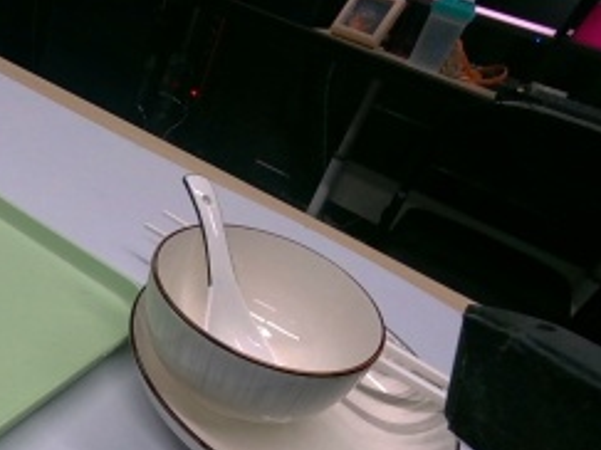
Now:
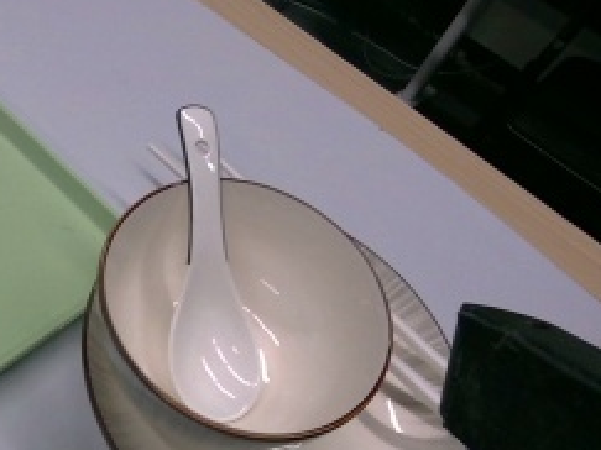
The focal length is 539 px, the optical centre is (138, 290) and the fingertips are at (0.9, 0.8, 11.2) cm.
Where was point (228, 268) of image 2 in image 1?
[239, 288]
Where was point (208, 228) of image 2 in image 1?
[221, 258]
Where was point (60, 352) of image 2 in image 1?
[101, 380]
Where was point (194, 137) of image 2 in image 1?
[199, 193]
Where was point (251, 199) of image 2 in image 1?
[246, 239]
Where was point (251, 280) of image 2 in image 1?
[253, 301]
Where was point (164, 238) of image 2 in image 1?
[186, 268]
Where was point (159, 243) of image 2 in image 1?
[183, 272]
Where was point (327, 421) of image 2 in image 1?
[339, 369]
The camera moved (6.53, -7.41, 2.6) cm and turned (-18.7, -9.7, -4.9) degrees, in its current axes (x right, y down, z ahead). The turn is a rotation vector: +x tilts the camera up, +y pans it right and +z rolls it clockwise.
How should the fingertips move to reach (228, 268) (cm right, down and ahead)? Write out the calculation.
In image 1: (239, 288)
Lens distortion: small
Without the rotation = (239, 288) rotated by (18.7, 9.7, 4.9) degrees = (355, 114)
Shift in y = 114 − 268 = -154 px
Pixels from centre = 114 − 290 = -176 px
Depth = (focal length × move down − pixels from centre × move ahead) / shift = (539 × (-7.41) − (-176) × 2.6) / (-154) = (-3993.99 − (-457.6)) / (-154) = -3536.39 / (-154) = 23.0 cm
Right of the camera = (x − centre x) × depth / focal length = (228 − 138) × 23.0 / 539 = 3.8 cm
Down from the camera = (y − centre y) × depth / focal length = (268 − 290) × 23.0 / 539 = -0.9 cm
From the fingertips = (right, down, depth) − fingertips = (3.8, -0.9, 23.0) − (0.9, 0.8, 11.2) = (2.9, -1.7, 11.8) cm
Between the fingers? no
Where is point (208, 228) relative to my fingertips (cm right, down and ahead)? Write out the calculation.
In image 1: (221, 258)
Lens distortion: small
Without the rotation = (221, 258) rotated by (18.7, 9.7, 4.9) degrees = (340, 78)
Shift in y = 78 − 228 = -150 px
Pixels from centre = 78 − 290 = -212 px
Depth = (focal length × move down − pixels from centre × move ahead) / shift = (539 × (-7.41) − (-212) × 2.6) / (-150) = (-3993.99 − (-551.2)) / (-150) = -3442.79 / (-150) = 23.0 cm
Right of the camera = (x − centre x) × depth / focal length = (208 − 138) × 23.0 / 539 = 3.0 cm
Down from the camera = (y − centre y) × depth / focal length = (228 − 290) × 23.0 / 539 = -2.6 cm
From the fingertips = (right, down, depth) − fingertips = (3.0, -2.6, 23.0) − (0.9, 0.8, 11.2) = (2.1, -3.4, 11.8) cm
Between the fingers? no
